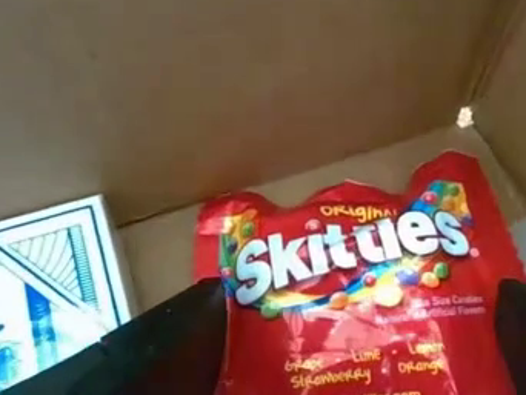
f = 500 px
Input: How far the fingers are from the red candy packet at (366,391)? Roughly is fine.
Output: That's about 0.02 m.
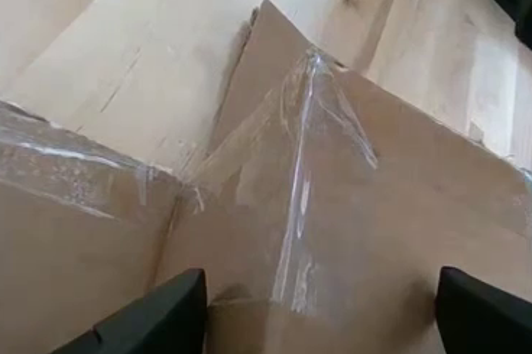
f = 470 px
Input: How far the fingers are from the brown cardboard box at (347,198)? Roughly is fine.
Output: That's about 0.02 m.
